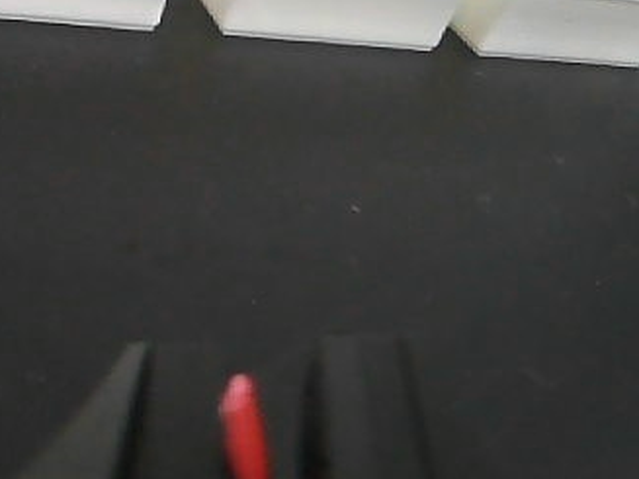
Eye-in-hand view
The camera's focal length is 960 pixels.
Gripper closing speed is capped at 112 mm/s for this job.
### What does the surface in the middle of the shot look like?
It's a plain, dark, nearly black surface with a few small light specks.

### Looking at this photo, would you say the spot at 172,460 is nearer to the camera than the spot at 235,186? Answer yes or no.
Yes

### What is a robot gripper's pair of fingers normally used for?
They're used to grasp and hold objects so the robot can move them.

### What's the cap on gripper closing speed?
It's capped at 112 mm/s.

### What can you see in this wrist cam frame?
Three white, flat-edged objects along the top, a thin red rounded-tip item at the bottom, and blurry dark gripper parts on either side of it.

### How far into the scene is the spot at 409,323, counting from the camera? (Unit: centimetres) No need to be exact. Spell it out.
Thirty-three centimetres

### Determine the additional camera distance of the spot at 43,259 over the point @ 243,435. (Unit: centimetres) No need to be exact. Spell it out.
Twenty-one centimetres

